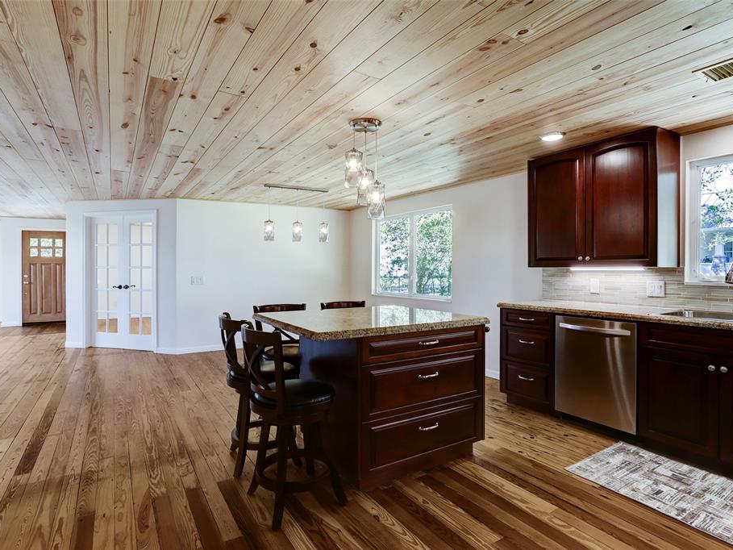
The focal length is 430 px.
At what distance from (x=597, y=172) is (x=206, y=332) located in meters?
5.33

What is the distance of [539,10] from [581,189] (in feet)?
6.73

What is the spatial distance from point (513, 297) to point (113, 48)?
3831 mm

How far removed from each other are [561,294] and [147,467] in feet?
11.6

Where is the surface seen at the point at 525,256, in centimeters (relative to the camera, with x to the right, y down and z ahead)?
(161, -19, 428)

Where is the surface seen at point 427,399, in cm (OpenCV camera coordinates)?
(36, 73, 251)

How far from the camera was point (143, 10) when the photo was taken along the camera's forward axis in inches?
65.3

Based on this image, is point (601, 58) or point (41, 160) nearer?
point (601, 58)

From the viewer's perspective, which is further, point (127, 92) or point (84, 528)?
point (127, 92)

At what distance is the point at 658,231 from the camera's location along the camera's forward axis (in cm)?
292

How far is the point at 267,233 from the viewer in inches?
188

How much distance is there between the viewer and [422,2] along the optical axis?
1.60 m

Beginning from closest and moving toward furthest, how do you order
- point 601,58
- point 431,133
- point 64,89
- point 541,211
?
point 601,58, point 64,89, point 431,133, point 541,211

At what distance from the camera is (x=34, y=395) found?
4.19m

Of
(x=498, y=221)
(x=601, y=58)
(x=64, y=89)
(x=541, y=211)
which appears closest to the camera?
(x=601, y=58)

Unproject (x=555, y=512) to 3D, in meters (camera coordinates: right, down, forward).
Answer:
(0.94, 1.18, 2.10)

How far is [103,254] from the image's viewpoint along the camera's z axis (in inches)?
262

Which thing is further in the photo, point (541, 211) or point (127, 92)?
point (541, 211)

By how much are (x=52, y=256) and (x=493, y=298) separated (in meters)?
9.16

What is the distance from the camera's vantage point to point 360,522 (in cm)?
205

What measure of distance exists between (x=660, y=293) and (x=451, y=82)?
2355 mm

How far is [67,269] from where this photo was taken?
21.7 feet

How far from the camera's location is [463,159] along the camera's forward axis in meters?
3.85
